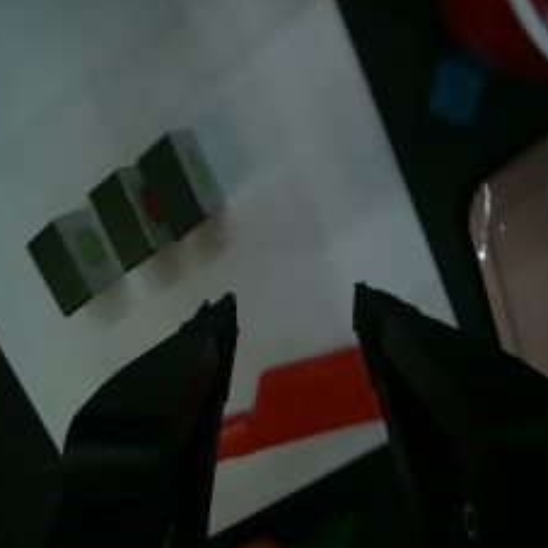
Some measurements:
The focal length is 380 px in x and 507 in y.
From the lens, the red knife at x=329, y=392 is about 23.2 centimetres away.
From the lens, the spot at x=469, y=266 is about 21.6 centimetres away.
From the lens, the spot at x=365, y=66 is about 20.1 centimetres away.
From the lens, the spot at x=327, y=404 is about 23.3 centimetres away.
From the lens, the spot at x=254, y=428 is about 24.2 centimetres away.
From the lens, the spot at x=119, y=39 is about 20.8 centimetres away.
